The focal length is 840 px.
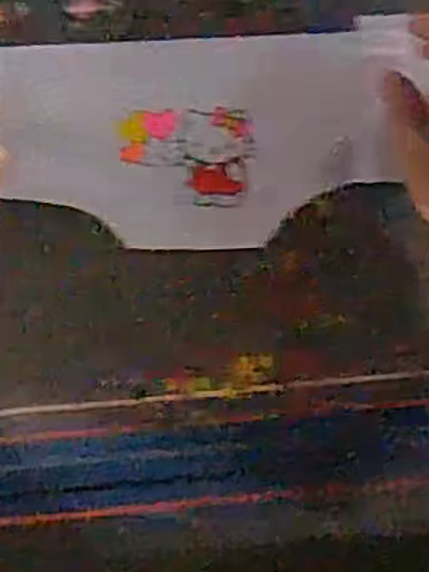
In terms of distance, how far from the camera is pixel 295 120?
1.715 ft

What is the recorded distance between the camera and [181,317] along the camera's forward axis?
1.687ft

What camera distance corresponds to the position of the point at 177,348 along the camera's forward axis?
0.512 metres

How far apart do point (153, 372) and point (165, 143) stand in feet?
0.470

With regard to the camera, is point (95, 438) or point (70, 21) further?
point (70, 21)

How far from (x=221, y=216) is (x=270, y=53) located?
111 mm

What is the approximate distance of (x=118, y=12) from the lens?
54.5 centimetres

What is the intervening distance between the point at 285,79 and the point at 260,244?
10.7 centimetres

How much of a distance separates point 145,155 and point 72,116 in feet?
0.186

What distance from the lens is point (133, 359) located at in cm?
50.5

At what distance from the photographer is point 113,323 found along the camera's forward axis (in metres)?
0.505

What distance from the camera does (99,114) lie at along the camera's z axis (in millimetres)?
535

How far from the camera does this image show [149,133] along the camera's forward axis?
0.528 metres

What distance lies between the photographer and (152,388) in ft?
1.658

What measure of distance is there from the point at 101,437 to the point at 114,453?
1.2 centimetres

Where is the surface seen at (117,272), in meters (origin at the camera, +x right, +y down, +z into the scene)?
(-0.059, -0.009, 0.510)

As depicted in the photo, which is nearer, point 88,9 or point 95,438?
point 95,438

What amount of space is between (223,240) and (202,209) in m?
0.024

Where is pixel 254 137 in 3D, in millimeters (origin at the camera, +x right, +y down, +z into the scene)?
(25, -93, 523)

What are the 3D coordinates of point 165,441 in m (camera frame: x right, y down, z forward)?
(-0.029, 0.091, 0.504)
